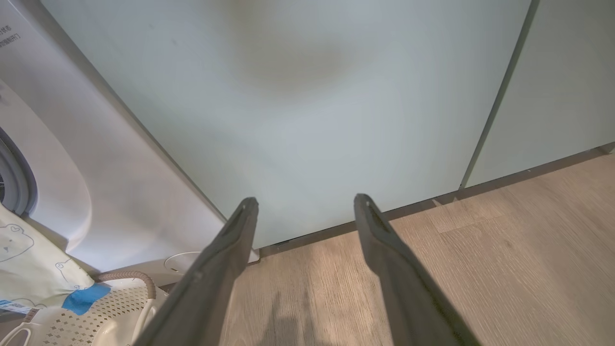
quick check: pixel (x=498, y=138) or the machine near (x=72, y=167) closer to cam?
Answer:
The machine near (x=72, y=167).
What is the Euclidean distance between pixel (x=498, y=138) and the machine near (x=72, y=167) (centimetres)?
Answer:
59.0 centimetres.
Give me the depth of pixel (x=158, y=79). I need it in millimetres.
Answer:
207 millimetres.
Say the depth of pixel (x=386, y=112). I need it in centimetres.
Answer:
28.5 centimetres.
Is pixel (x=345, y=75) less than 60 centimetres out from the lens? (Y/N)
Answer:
Y.
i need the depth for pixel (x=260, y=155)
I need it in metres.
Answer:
0.293 metres.
